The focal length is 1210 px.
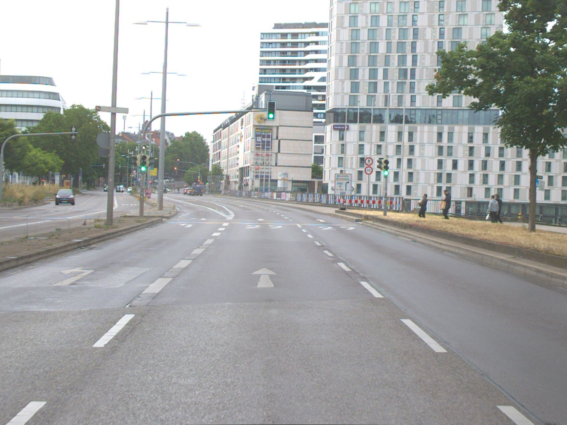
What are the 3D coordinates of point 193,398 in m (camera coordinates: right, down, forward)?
(-0.69, 1.40, 9.22)

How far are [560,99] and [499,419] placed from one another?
34.6m

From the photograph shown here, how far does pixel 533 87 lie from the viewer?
136 ft

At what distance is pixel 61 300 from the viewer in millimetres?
16665

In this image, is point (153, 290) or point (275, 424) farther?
point (153, 290)

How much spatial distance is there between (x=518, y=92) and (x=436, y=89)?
3.03 metres

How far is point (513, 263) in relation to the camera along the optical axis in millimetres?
25289

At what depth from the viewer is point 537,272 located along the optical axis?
901 inches

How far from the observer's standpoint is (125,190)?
44.8 metres

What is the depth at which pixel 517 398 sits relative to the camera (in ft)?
30.7

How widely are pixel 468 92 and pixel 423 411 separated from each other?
36.8 metres

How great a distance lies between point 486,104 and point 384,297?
91.5 feet

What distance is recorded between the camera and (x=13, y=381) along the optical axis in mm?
9804

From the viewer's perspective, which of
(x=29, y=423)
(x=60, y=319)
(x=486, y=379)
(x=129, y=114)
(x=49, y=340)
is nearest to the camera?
(x=29, y=423)

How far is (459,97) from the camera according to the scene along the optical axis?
45262 mm

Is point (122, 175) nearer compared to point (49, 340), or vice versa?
point (49, 340)

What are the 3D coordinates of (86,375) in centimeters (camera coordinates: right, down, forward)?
(-165, 136, 1017)

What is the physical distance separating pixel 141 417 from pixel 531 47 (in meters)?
36.0

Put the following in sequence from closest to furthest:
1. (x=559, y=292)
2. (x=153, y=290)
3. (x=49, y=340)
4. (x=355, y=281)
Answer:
(x=49, y=340)
(x=153, y=290)
(x=559, y=292)
(x=355, y=281)

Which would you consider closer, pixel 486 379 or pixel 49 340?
pixel 486 379

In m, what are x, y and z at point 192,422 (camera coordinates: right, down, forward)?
(-0.61, 1.40, 8.13)

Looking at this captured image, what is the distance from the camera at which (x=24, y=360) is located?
1082cm

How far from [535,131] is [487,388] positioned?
33734 mm
